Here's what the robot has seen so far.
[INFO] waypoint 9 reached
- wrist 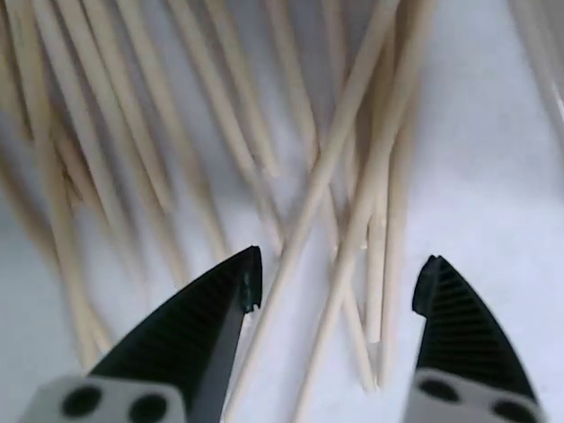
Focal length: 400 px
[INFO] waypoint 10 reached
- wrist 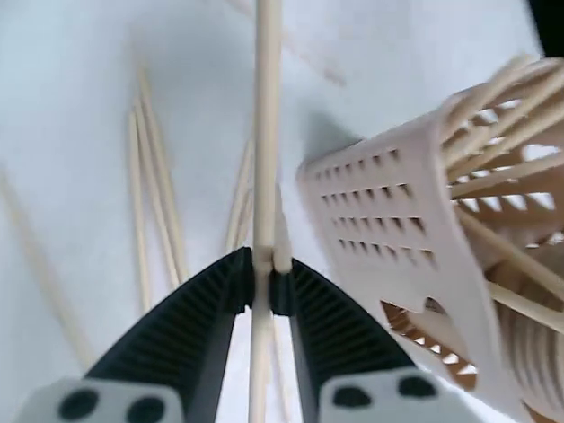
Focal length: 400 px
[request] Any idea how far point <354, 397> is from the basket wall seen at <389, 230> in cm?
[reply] 14.0cm
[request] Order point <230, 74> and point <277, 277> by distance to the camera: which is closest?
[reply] point <277, 277>
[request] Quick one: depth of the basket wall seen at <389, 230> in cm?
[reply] 20.6cm
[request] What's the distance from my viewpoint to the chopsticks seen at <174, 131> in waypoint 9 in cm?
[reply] 12.4cm
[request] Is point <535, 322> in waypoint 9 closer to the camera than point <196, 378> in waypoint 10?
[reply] no
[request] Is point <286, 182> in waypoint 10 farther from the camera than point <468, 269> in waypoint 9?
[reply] yes
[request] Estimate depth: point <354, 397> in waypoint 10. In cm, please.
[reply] 7.4cm
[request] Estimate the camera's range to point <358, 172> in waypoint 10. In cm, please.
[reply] 21.3cm
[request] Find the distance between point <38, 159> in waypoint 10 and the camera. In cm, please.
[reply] 25.6cm
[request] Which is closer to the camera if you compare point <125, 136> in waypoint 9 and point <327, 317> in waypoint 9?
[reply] point <125, 136> in waypoint 9
